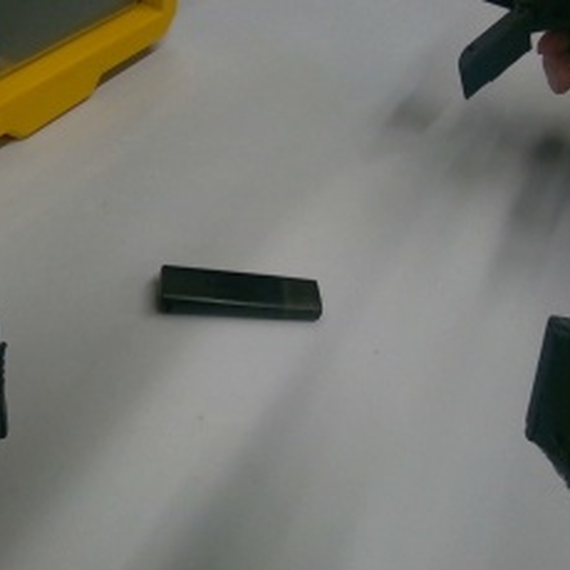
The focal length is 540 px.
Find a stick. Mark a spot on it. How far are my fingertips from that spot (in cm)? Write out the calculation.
Where the fingertips would meet: pixel (264, 333), depth ≈ 11.4 cm
Stick: pixel (241, 293), depth ≈ 20.3 cm
Forward = object depth - fingertip depth = 20.3 - 11.4 = 8.9 cm
Right of the fingertips ≈ -0.1 cm
Down from the fingertips ≈ -0.9 cm
Total distance = √(forward² + right² + down²) = √(8.9² + (-0.1)² + (-0.9)²) = 8.9 cm
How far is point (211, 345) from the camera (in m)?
0.198
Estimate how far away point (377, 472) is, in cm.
17.8
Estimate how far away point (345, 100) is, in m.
0.319
